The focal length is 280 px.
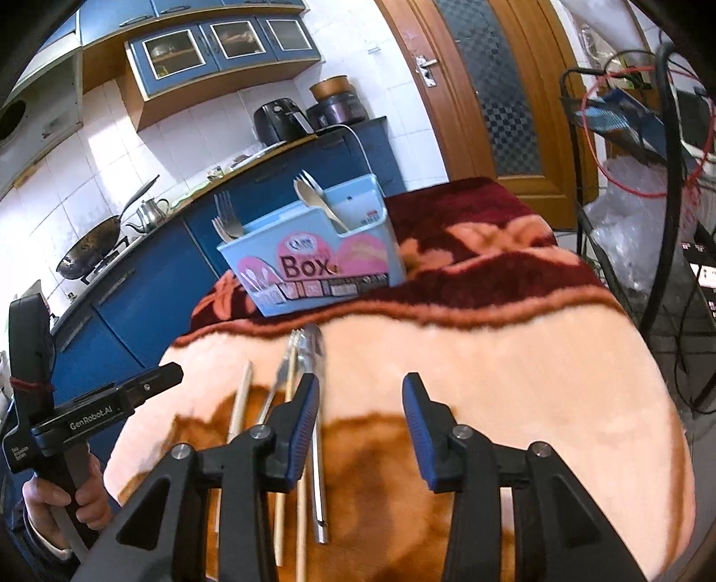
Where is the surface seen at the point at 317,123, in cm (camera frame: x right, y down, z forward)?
(-22.6, -103.3, 125.1)

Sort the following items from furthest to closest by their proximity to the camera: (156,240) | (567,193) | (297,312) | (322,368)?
(567,193)
(156,240)
(297,312)
(322,368)

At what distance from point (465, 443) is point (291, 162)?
1.104m

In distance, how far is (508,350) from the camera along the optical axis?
167 millimetres

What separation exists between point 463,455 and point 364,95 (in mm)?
1757

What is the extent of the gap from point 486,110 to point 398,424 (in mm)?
1414

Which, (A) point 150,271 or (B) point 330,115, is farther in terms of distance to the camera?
(B) point 330,115

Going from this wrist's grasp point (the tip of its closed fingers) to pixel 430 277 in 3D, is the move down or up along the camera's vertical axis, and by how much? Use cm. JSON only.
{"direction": "up", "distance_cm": 6.9}

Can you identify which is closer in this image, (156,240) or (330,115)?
(156,240)

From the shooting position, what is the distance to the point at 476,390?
0.156 meters

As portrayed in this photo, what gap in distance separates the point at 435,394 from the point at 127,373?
85.1 centimetres

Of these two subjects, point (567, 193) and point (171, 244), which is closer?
point (171, 244)

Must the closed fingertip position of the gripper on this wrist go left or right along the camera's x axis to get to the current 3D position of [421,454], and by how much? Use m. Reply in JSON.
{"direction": "right", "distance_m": 0.019}

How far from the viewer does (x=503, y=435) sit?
0.127 metres

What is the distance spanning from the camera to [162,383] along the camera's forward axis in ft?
0.546

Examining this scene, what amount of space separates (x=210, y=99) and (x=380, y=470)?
5.565ft

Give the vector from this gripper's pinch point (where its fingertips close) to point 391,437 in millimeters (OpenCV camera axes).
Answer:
(19, 41, 25)

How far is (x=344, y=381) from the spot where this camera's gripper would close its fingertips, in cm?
7.8

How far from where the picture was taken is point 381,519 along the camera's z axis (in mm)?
115

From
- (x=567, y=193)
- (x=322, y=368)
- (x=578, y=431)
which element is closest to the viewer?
(x=578, y=431)

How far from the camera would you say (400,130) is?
51.94 inches

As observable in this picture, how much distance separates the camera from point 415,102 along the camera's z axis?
1145 millimetres

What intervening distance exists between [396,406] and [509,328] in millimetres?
100

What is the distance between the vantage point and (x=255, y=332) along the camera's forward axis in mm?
306

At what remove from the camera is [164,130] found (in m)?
0.867

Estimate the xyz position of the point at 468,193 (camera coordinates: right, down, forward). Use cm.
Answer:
(18.5, -19.8, 40.7)

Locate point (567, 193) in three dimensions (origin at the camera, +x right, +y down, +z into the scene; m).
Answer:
(1.051, -0.592, 0.989)
